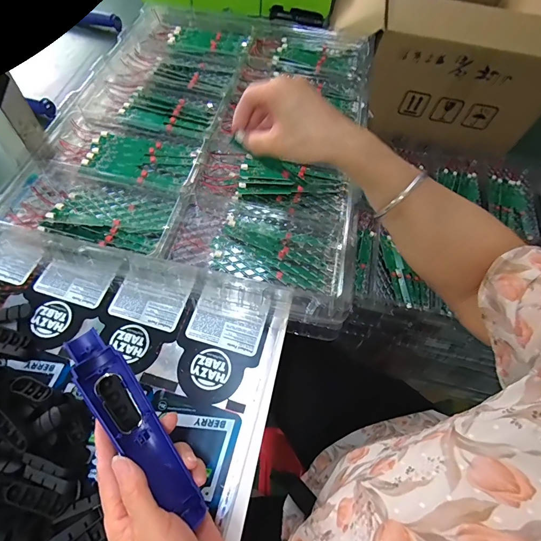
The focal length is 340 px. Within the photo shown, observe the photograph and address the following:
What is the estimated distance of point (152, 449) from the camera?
10.63 inches

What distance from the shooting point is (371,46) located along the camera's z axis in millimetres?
633

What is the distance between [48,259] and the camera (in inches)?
15.18

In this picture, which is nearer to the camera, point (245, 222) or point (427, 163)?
point (245, 222)

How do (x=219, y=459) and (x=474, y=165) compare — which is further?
(x=474, y=165)

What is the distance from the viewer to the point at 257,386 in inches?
13.84

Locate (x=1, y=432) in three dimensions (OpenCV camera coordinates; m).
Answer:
(-0.239, 0.144, 0.285)

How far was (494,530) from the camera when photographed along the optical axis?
0.174 m

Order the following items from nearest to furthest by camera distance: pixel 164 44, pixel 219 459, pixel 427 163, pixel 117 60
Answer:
pixel 219 459 → pixel 117 60 → pixel 164 44 → pixel 427 163

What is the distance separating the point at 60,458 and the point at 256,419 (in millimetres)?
176

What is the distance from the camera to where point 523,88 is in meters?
0.663

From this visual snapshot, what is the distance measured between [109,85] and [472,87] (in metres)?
0.693

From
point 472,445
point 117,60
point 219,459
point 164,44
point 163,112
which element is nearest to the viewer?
point 472,445

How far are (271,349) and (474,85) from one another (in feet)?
2.284

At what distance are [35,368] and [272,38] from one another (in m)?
0.671

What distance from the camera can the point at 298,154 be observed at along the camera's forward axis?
12.83 inches

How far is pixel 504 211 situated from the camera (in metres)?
0.693

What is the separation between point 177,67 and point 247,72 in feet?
0.411

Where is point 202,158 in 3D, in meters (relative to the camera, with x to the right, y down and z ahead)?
(-0.096, -0.157, 0.467)

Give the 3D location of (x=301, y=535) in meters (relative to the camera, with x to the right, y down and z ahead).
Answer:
(0.026, 0.227, 0.287)

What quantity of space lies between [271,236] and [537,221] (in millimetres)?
602

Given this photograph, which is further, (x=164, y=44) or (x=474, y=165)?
(x=474, y=165)

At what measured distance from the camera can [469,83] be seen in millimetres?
699
